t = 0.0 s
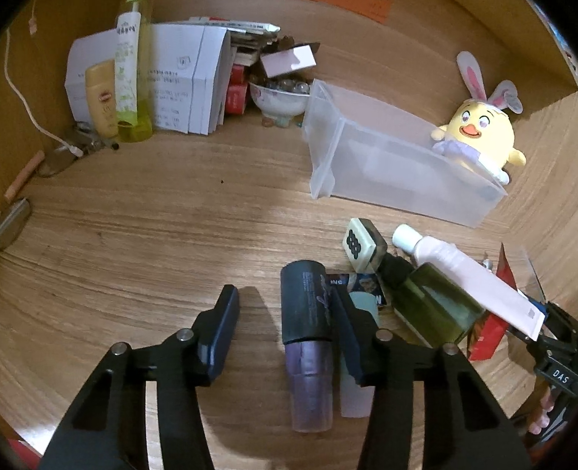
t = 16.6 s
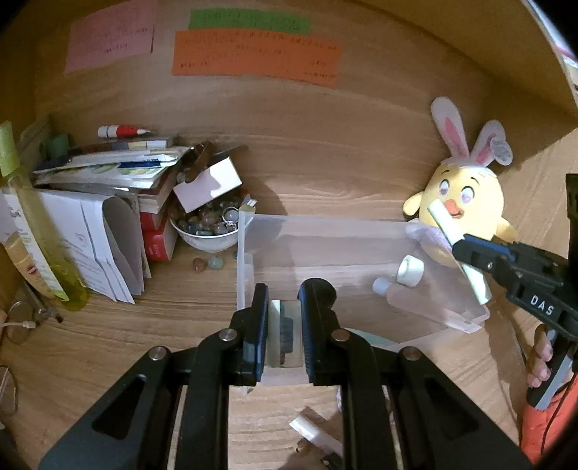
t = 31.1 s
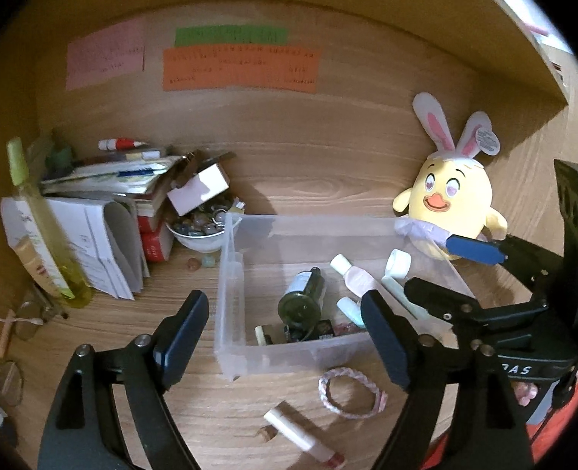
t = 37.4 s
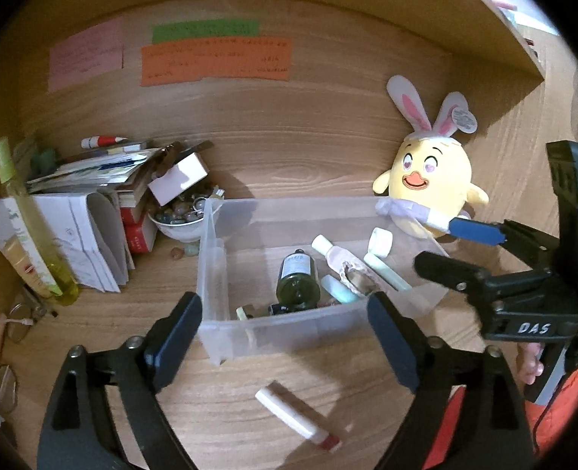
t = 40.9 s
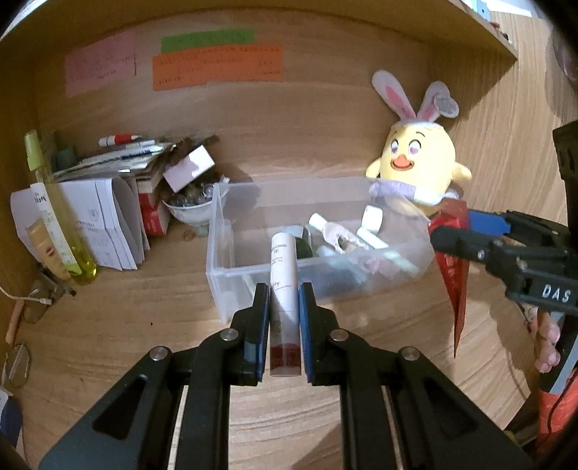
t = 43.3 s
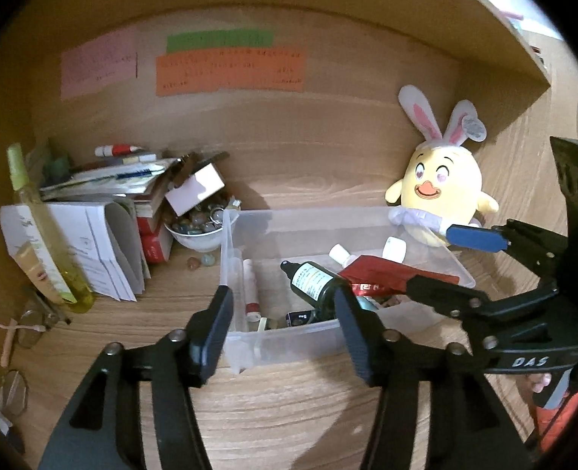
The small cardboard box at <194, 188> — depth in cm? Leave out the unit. 26.4
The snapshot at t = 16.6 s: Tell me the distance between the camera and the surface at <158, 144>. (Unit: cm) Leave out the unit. 21.7
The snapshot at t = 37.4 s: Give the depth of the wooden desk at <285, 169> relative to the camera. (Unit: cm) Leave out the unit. 36.7
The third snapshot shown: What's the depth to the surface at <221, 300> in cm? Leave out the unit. 16.6
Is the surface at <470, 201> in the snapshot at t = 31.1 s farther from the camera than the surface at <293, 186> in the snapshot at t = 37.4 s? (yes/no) No.
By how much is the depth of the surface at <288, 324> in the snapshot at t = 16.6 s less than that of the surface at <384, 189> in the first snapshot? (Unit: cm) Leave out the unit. 9.8
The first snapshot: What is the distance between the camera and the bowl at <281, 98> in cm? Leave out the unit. 27.0
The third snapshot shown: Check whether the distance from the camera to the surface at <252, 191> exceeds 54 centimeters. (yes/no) No.
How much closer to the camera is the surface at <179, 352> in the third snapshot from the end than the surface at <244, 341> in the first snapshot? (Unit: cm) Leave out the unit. 3.7
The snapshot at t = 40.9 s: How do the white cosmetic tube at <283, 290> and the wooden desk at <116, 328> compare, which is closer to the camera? white cosmetic tube
